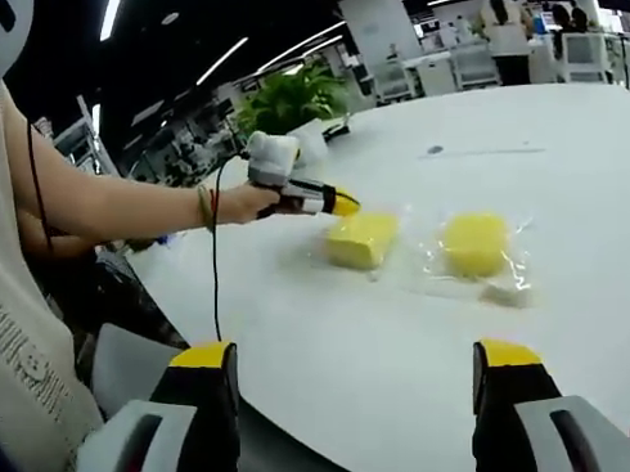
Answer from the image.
Suppose a gap were cut just big enough for the green plant at (288, 102) to drop through. Could the yellow silicone block at (359, 241) be dropped through it?
Yes
Is it a mistake to think the green plant at (288, 102) is larger in real life than the yellow silicone block at (359, 241)?
No
Suppose a laser rangefinder on the camera measures both. Which reflection returns sooner, the yellow silicone block at (359, 241) or the green plant at (288, 102)?
The yellow silicone block
